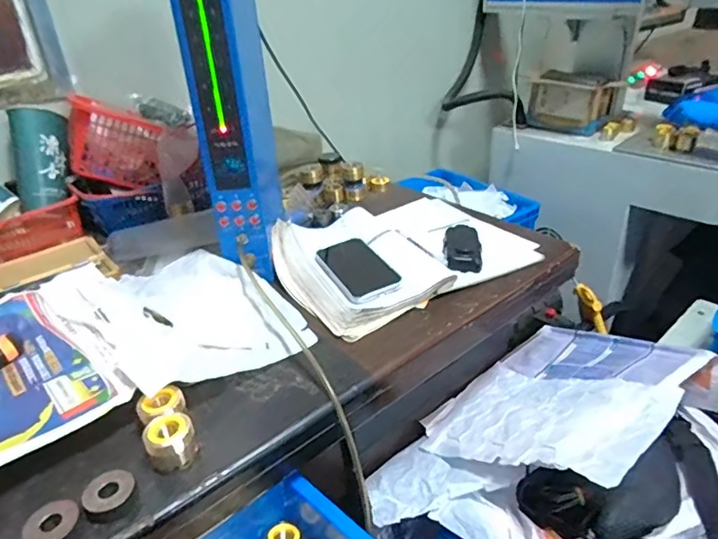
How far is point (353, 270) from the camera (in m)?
0.719
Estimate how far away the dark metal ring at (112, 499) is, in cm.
43.8
